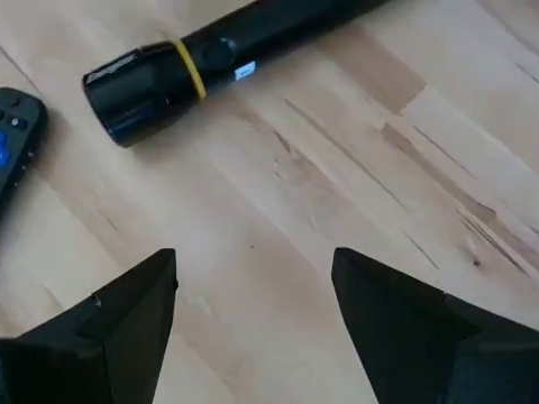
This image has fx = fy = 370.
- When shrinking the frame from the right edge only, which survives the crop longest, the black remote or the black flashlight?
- The black remote
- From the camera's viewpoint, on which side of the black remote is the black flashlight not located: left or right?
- Left
